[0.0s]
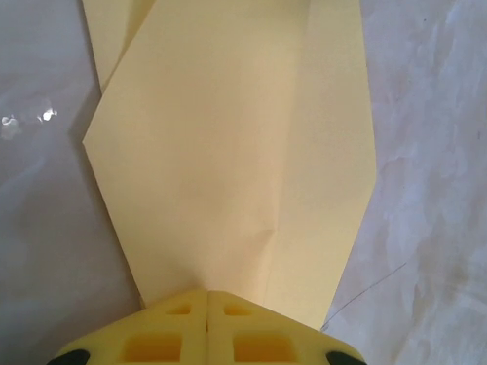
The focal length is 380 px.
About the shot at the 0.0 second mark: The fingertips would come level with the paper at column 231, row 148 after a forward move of 0.02 m.
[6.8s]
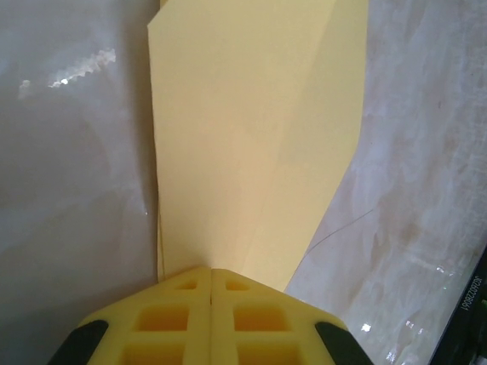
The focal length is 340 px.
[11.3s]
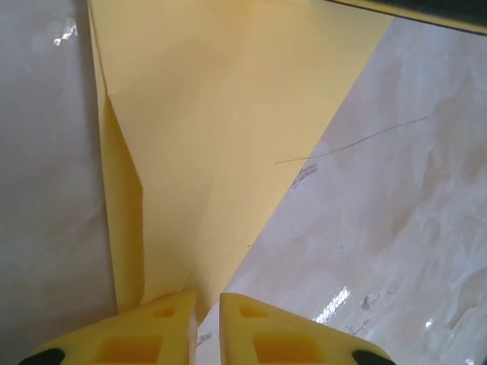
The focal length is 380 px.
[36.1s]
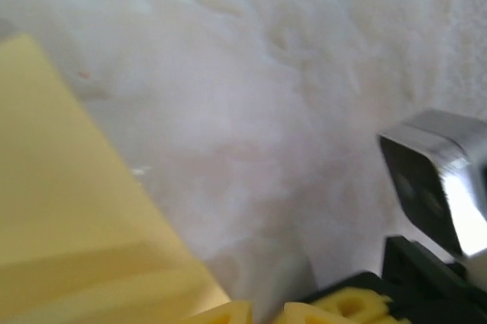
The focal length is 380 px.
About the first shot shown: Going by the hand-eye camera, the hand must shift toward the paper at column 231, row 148 up.
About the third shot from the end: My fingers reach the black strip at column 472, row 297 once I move 0.24 m right, 0.17 m down and 0.15 m forward.
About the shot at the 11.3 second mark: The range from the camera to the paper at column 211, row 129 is 0.09 m.
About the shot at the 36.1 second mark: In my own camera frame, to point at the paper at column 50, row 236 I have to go up.
